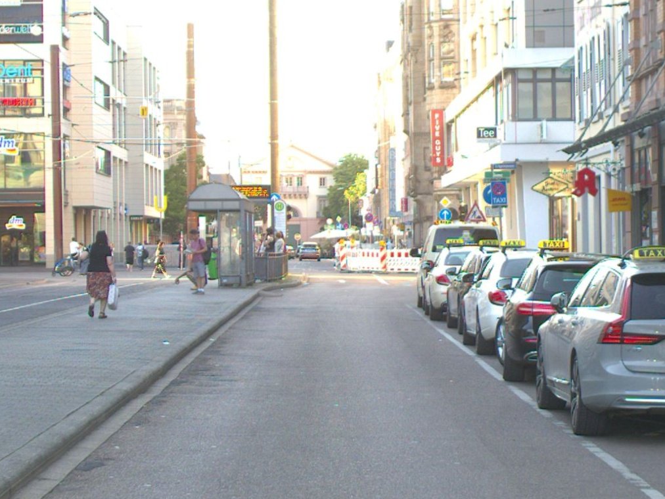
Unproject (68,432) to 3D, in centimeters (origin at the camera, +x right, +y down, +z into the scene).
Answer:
(-193, 133, 1650)

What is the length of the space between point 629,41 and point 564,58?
22.8m

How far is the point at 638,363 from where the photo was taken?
17.6m

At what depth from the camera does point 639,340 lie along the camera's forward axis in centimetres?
1755

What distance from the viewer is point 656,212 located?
5013cm

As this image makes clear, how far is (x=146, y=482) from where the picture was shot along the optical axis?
47.2 feet

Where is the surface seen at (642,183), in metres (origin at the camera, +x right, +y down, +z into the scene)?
(7.41, -1.55, 53.73)

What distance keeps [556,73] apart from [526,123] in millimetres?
2004

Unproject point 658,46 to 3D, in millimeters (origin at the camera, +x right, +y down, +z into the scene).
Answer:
(7318, -4531, 50587)

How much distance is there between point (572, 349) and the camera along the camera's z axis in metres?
20.5

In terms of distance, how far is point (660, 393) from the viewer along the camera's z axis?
17460 mm

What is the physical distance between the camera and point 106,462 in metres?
15.8

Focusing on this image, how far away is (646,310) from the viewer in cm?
1756

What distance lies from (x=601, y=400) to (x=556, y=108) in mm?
60839

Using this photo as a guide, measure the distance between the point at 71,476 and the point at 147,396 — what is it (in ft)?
21.3

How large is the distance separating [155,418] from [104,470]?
4.38 metres

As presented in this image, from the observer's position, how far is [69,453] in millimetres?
15097
